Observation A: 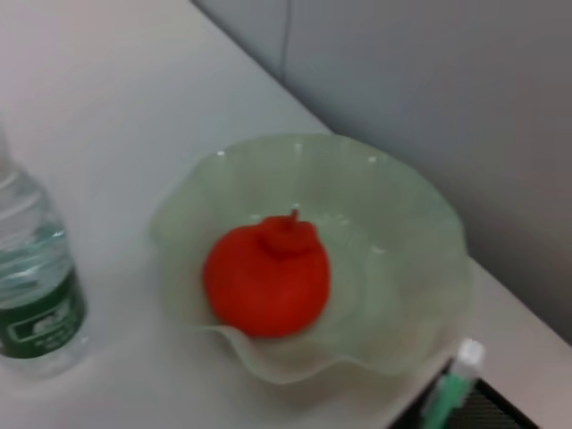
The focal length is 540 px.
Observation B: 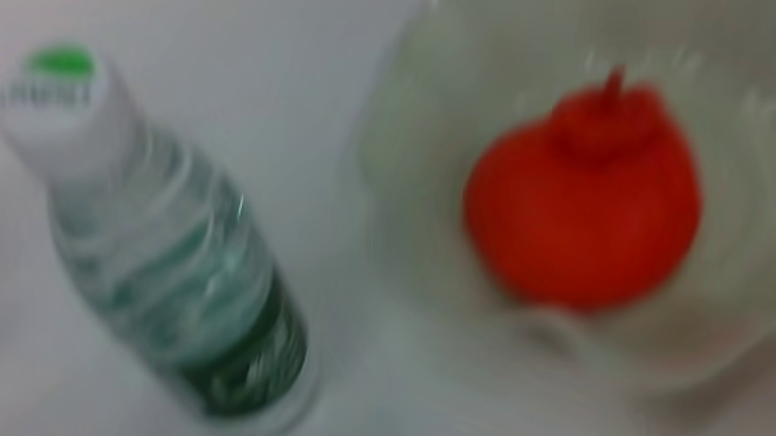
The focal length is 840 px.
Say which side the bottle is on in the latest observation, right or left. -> left
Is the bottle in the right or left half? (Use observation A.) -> left
